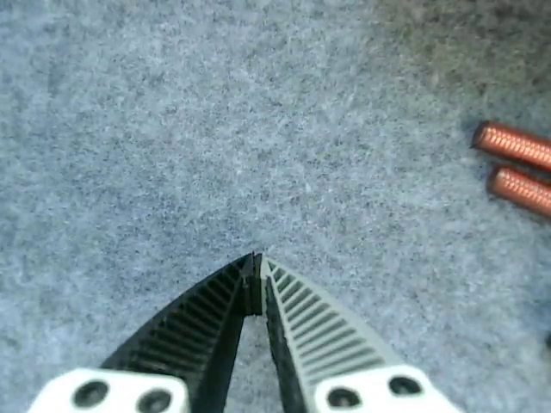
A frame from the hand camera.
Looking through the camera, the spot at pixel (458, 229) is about thirteen centimetres away.
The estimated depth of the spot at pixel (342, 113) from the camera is thirteen centimetres.
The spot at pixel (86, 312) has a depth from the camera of thirteen centimetres.
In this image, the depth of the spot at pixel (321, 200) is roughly thirteen centimetres.
